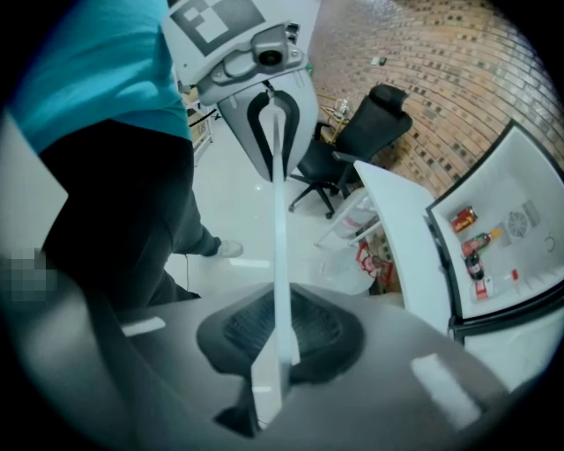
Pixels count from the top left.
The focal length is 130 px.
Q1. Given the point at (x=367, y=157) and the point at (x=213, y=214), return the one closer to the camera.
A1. The point at (x=367, y=157)

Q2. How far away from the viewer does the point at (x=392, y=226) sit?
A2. 30.5 cm

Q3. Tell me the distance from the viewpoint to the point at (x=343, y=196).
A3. 132.5 cm

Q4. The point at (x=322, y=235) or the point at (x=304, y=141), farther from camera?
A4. The point at (x=322, y=235)

